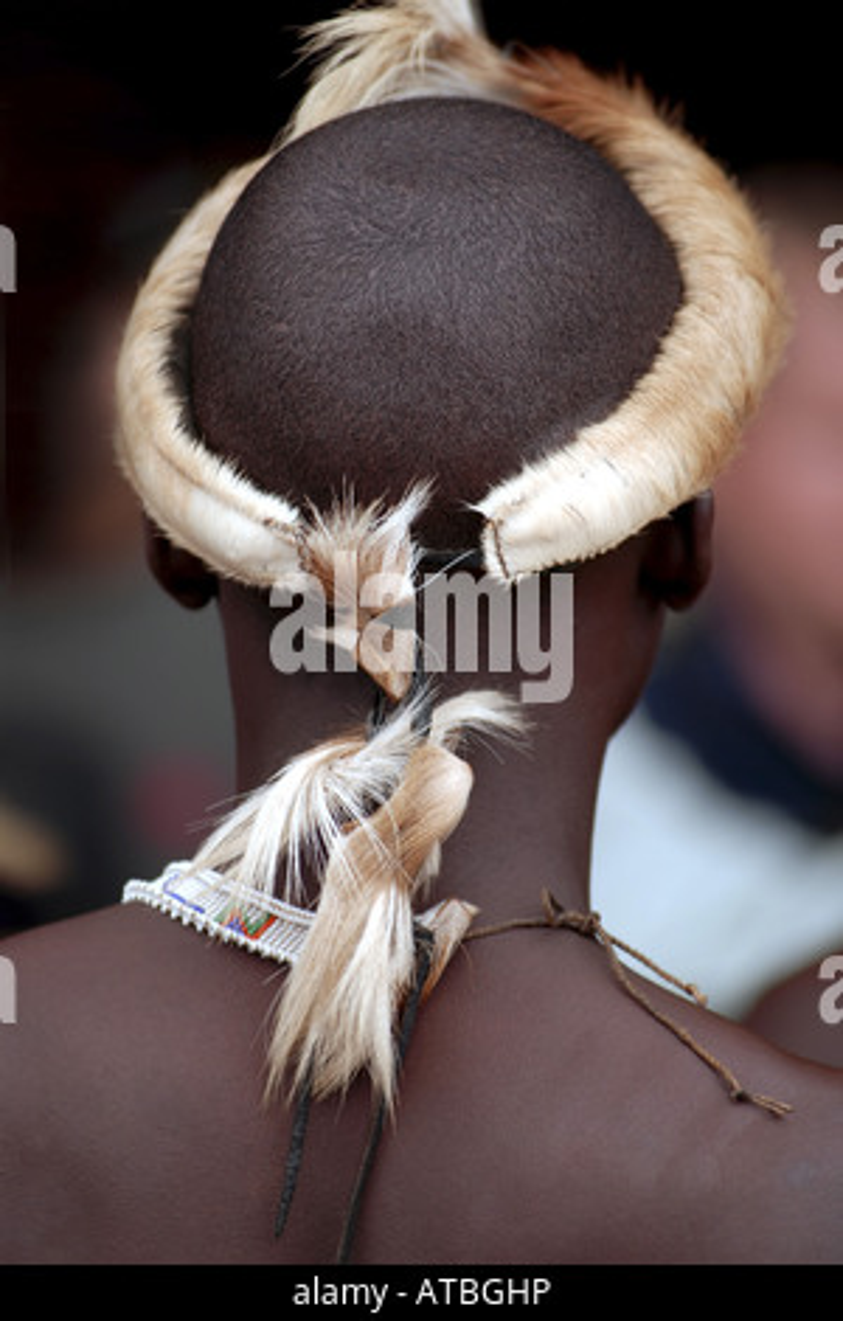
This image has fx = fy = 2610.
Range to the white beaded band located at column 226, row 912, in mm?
800 millimeters.

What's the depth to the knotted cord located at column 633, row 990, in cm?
78.9 centimeters.

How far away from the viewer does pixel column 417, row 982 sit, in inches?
30.6 inches.

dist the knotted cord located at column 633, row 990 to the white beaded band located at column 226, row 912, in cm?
12.6 centimeters.

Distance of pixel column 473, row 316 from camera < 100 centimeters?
Yes.

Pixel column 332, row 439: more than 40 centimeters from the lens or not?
Yes.

